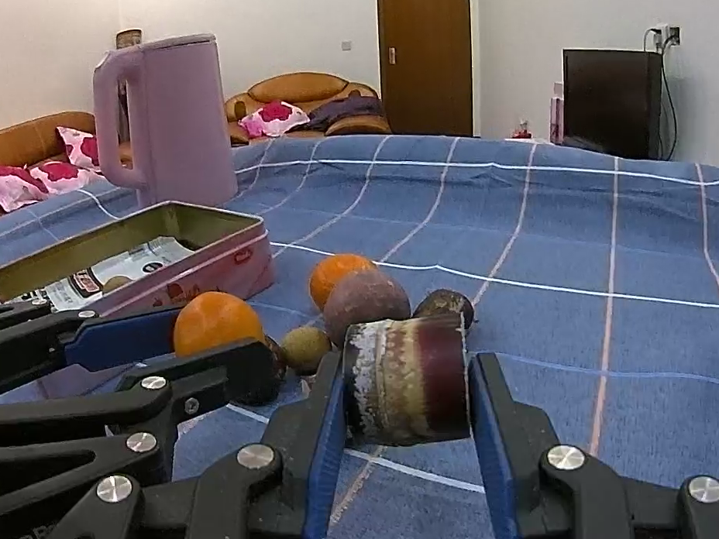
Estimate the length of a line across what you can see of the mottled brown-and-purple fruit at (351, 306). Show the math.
Actual size: about 4.4 cm
Endpoints: (323, 319), (400, 286)
Size in pixels = sqrt((400 - 323)^2 + (319 - 286)^2) = 84 px
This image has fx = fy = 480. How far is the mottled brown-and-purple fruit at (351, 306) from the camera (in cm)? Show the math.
Distance from the camera = focal length * actual size / size in pixels = 480 * 4.4 / 84 = 25.1 cm
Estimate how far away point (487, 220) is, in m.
0.446
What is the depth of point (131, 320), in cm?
15.0
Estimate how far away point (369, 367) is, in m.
0.108
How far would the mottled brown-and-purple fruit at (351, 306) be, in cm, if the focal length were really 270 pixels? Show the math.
Distance from the camera = focal length * actual size / size in pixels = 270 * 4.4 / 84 = 14.1 cm
